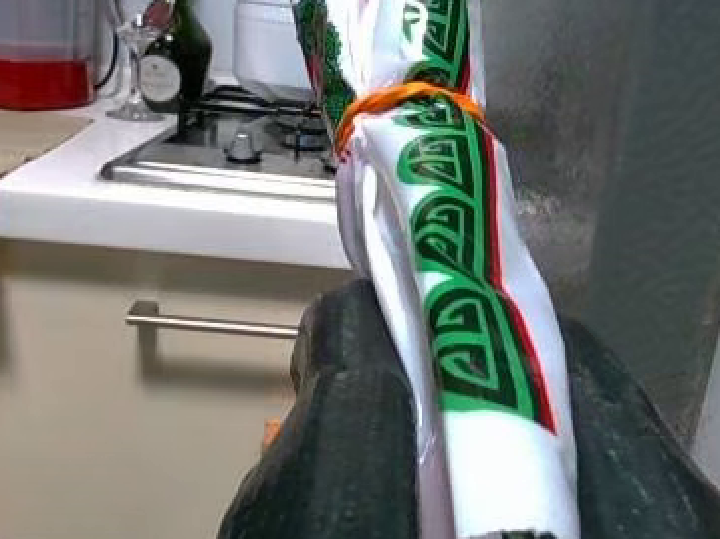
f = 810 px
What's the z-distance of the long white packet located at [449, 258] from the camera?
The depth is 7.3 centimeters.
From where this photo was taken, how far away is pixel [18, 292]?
55.1 centimeters, roughly.
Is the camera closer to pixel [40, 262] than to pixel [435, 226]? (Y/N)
N
